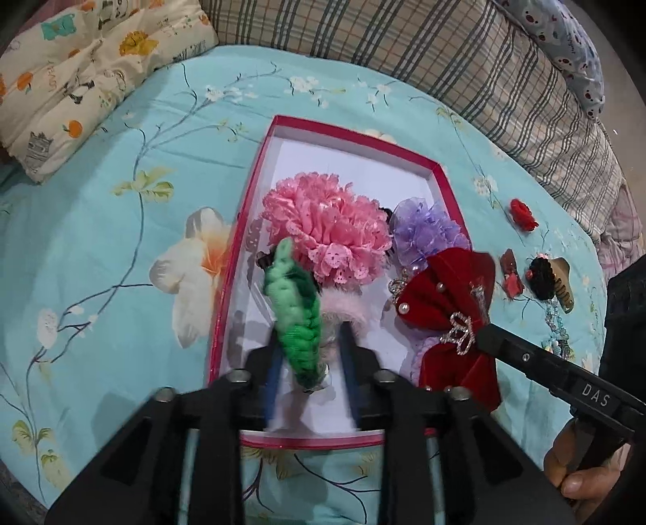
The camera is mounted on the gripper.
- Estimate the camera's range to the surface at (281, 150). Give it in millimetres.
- ~244 millimetres.
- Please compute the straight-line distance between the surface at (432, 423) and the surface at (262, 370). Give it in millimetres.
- ~64 millimetres.
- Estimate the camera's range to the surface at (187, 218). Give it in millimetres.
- ~183 millimetres.
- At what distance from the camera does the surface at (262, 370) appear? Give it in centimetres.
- ~8.6 centimetres.
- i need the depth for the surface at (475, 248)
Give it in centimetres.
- ~26.0 centimetres.
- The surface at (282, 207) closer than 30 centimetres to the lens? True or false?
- True.
